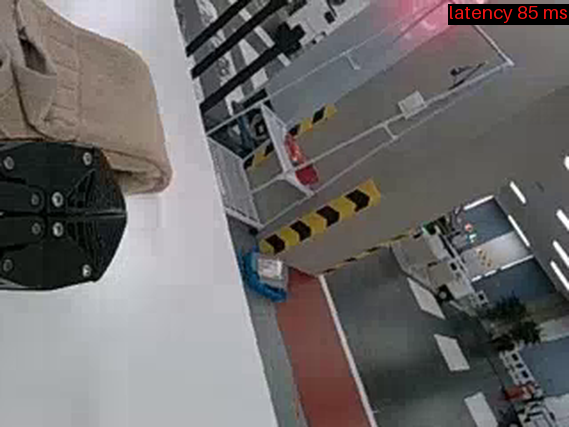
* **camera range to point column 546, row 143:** 7.2ft
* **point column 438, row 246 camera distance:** 26.7ft
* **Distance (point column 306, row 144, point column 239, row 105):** 2.6ft
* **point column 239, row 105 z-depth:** 9.7ft
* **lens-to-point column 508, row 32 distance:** 6.5ft
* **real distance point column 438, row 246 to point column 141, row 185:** 27.7ft
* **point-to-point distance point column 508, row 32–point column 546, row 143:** 2.1ft
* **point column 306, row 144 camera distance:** 8.1ft
